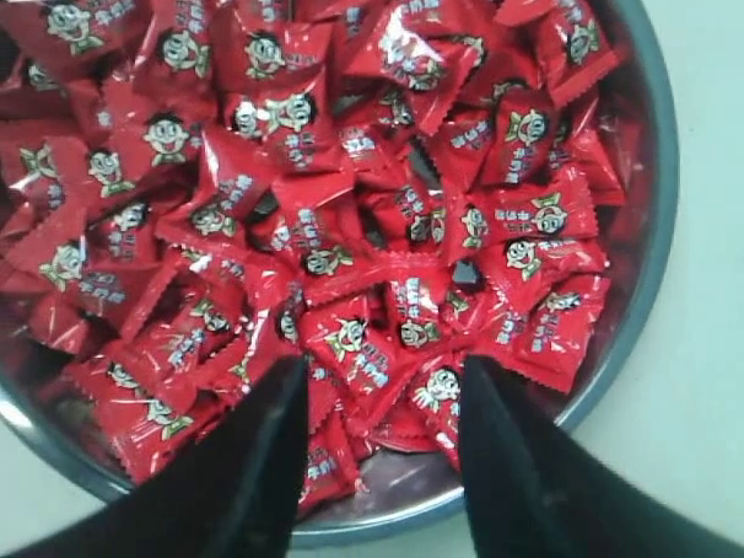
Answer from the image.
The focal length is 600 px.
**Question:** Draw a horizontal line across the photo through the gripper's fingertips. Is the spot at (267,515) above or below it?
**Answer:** below

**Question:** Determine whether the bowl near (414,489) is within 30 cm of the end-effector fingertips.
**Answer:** yes

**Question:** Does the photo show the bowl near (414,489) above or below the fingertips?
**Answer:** below

